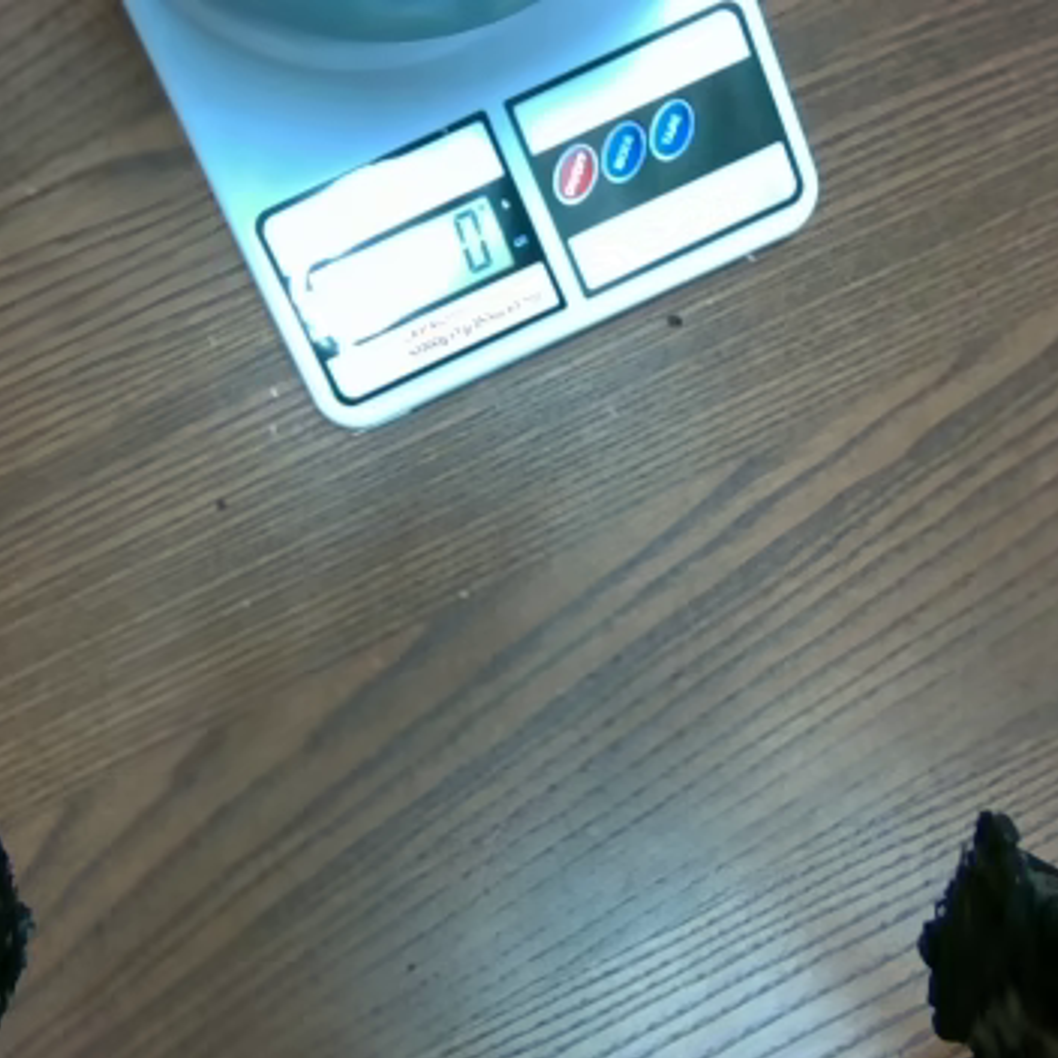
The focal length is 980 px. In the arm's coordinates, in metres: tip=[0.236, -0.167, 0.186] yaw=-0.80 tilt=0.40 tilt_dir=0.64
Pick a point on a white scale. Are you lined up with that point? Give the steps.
White scale: at (485, 190)
Where the gripper would land: (459, 618)
Error right in the image ≈ 0.006 m
Error up in the image ≈ 0.118 m
Image right, in the arm's axes = (cos(yaw), sin(yaw)) = (cos(-0.80), sin(-0.80)) = (0.697, -0.717)
Image up, in the arm's axes = (-sin(yaw), cos(yaw)) = (0.717, 0.697)
Move = error right × image right + error up × image up = 0.006 × (0.697, -0.717) + 0.118 × (0.717, 0.697) = (0.089, 0.078) m
Target = tip + move = (0.236, -0.167) + (0.089, 0.078) = (0.325, -0.089) m
Length of the move = √(0.089² + 0.078²) = 0.118 m
Lined up (within 0.02 m)? 0.118 ≥ 0.02, so no
